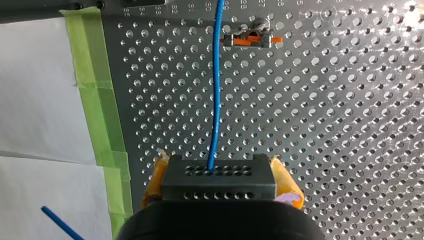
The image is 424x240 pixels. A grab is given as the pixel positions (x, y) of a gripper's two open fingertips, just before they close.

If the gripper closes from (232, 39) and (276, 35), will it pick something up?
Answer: No

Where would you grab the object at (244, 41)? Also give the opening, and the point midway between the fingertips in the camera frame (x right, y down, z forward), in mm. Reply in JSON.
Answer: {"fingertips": [[254, 14], [254, 59]], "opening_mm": 31, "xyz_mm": [29, -64, 214]}

